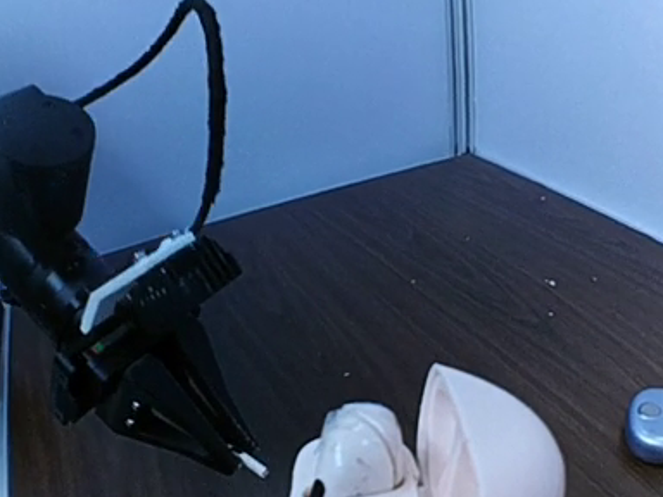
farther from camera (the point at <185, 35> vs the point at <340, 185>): the point at <340, 185>
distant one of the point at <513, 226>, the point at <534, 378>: the point at <513, 226>
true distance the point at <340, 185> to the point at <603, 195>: 389 mm
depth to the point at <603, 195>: 711 mm
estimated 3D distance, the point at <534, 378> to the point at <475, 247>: 225 mm
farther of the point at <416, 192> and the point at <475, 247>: the point at <416, 192>
